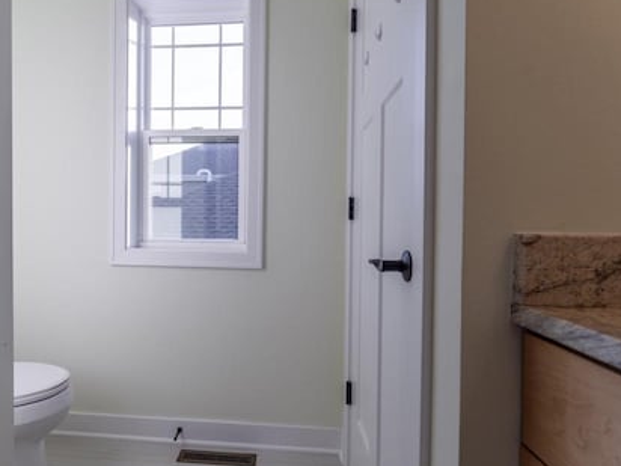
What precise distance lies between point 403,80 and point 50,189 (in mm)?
1749

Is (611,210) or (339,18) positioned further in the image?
(339,18)

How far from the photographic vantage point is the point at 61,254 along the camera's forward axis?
6.45 ft

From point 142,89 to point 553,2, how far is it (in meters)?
1.86

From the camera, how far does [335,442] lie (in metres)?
1.99

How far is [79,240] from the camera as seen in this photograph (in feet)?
6.46

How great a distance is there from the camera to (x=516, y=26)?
708 millimetres

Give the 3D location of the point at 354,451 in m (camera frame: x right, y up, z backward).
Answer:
(0.16, -0.84, -1.70)

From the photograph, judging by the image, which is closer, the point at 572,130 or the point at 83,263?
the point at 572,130

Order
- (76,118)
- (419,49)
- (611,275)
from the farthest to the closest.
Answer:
(76,118), (419,49), (611,275)

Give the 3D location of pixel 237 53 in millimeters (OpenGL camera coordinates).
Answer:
(-376, 898, -2111)

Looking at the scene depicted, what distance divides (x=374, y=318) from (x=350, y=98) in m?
0.95

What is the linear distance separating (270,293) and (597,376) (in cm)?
152

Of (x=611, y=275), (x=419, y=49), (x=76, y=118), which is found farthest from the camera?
(x=76, y=118)

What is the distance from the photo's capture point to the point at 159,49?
211 cm

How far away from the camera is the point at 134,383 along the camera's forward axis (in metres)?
1.97

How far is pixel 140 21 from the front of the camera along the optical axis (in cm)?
206

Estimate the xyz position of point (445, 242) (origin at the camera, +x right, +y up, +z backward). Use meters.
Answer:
(0.23, -0.02, -0.80)

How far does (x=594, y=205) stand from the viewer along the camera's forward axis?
72cm

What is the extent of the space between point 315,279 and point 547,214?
1.35 meters

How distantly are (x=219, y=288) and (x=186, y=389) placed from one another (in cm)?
50

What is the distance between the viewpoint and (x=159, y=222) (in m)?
2.10

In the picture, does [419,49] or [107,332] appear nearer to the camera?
[419,49]
